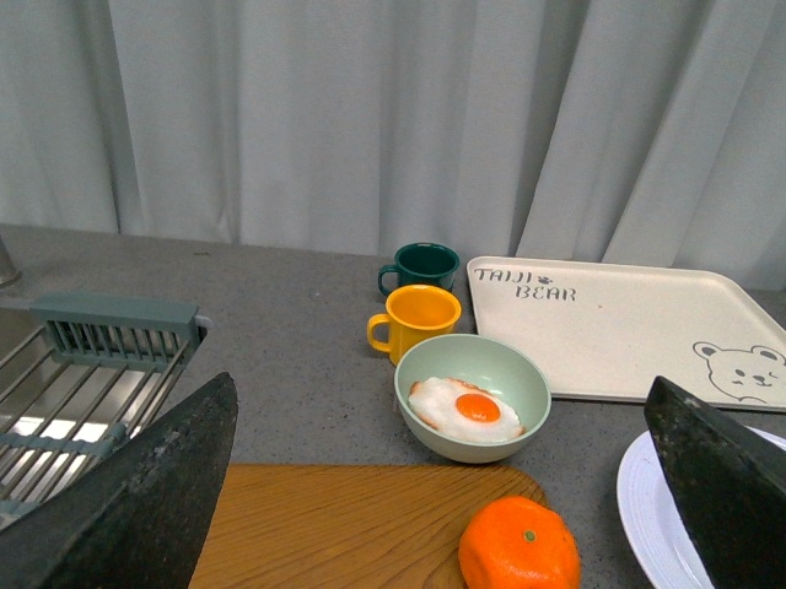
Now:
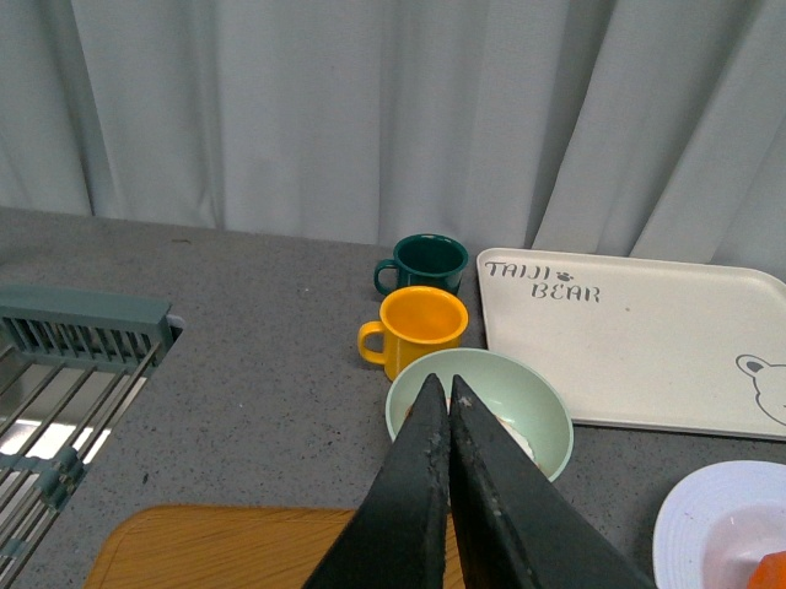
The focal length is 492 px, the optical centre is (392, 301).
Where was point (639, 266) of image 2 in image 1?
[609, 271]
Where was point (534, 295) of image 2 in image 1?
[518, 295]
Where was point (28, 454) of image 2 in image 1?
[75, 438]
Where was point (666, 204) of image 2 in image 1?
[630, 214]
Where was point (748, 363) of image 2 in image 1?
[703, 349]
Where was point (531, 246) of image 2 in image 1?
[514, 253]
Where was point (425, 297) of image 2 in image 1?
[424, 293]
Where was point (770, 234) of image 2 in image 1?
[721, 240]
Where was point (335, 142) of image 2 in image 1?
[341, 165]
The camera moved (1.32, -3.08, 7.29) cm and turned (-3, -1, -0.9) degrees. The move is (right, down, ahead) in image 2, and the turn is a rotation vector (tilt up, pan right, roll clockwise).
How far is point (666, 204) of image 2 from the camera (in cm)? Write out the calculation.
In image 1: (630, 214)
Lens distortion: small
Corrected for the turn = (630, 214) rotated by (3, 1, 0.9) degrees = (645, 190)
Disparity in x = 645 - 666 = -21 px
Pixels from centre = 645 - 392 = 253 px
Depth = (focal length * move right - pixels from centre * move ahead) / disparity = (492 * 1.32 - 253 * 7.29) / (-21) = (649.44 - 1844.37) / (-21) = -1194.93 / (-21) = 56.9 cm
